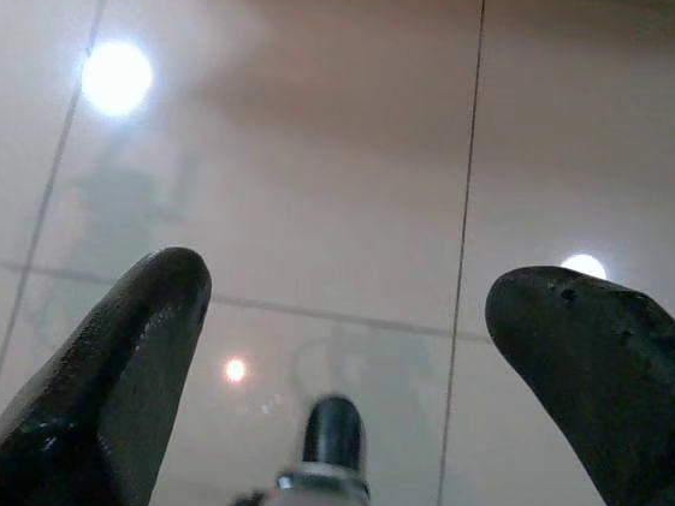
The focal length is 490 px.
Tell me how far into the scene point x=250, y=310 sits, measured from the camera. 0.617 metres.
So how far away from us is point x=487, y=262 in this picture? 0.661 metres.
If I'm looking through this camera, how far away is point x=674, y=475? 0.062 metres.
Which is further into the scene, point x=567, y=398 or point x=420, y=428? Point x=420, y=428.
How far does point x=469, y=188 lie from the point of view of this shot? 0.690 metres.
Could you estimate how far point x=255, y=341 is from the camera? 0.610 metres.
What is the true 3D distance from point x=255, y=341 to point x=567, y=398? 0.552 metres.
